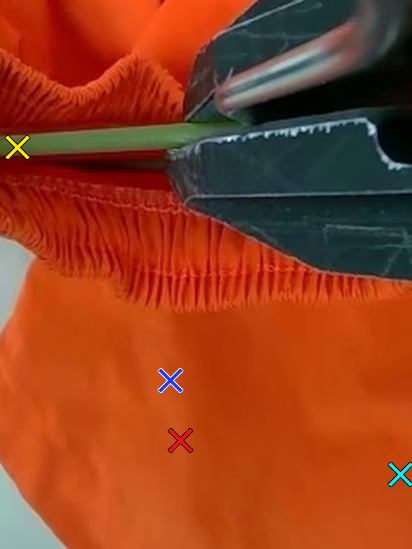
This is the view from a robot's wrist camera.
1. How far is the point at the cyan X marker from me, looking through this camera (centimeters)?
About 21.1 centimetres.
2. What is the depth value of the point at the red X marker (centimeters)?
It's roughly 25.4 centimetres from the lens.
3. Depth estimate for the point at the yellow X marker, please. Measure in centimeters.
It's 10.6 centimetres away.
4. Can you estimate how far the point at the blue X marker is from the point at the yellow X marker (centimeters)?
approx 15.5 centimetres
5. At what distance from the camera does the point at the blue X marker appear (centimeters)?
About 24.9 centimetres.
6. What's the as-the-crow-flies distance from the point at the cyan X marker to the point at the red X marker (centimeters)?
The distance is about 7.9 centimetres.
